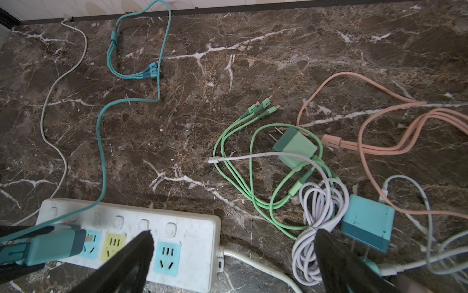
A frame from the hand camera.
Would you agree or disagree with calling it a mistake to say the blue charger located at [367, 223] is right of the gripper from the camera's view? disagree
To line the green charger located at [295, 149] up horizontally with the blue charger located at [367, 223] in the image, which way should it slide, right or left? right
